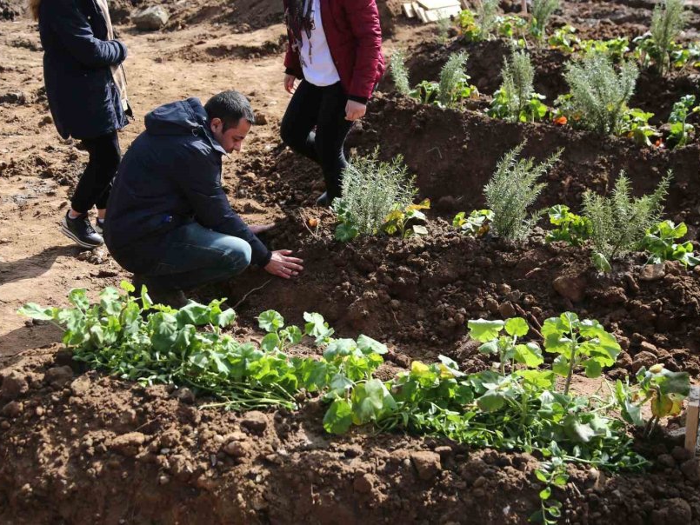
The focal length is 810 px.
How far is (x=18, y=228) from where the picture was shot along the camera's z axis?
573 centimetres

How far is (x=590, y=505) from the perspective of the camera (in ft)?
10.1

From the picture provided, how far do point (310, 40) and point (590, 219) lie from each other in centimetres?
197

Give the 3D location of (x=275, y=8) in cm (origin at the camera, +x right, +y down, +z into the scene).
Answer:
(-94, -320, 1022)

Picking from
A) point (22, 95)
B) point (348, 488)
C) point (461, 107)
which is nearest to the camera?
point (348, 488)

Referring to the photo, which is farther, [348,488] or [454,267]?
[454,267]

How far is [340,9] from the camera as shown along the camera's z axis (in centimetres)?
475

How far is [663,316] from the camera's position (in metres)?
4.46

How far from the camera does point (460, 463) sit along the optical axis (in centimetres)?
321

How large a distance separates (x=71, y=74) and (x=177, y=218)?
1.15m

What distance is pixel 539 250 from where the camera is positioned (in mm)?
4770

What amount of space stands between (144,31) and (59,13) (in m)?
6.46

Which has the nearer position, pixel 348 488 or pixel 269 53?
pixel 348 488

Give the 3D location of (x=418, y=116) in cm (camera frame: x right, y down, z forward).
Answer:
(54, -115, 638)

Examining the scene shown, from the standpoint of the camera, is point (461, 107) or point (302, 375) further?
point (461, 107)

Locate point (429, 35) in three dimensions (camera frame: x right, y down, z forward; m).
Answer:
(0.84, -2.41, 8.65)

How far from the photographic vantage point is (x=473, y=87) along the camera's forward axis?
6.72 metres

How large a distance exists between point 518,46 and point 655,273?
11.4 ft

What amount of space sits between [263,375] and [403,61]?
447 centimetres

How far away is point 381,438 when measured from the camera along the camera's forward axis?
3.31 meters

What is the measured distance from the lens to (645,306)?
445cm

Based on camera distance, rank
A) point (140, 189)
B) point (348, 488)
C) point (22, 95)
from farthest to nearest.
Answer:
point (22, 95)
point (140, 189)
point (348, 488)

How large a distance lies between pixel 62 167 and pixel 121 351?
11.2ft
